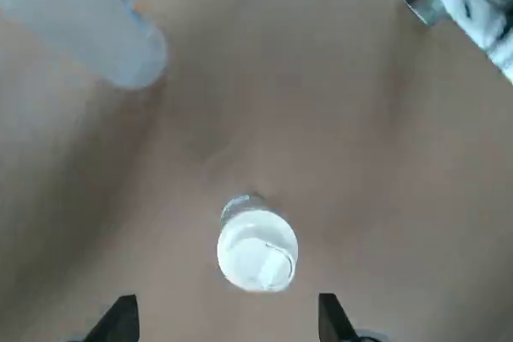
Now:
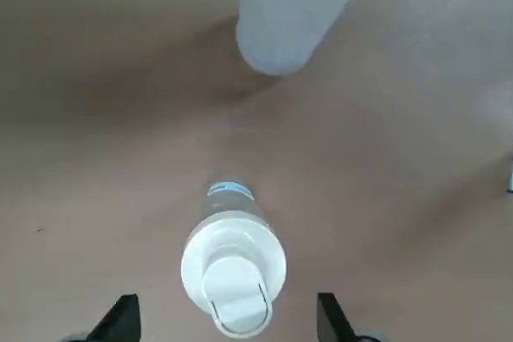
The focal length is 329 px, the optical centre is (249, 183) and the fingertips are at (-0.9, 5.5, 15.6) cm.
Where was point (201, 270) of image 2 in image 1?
[228, 258]
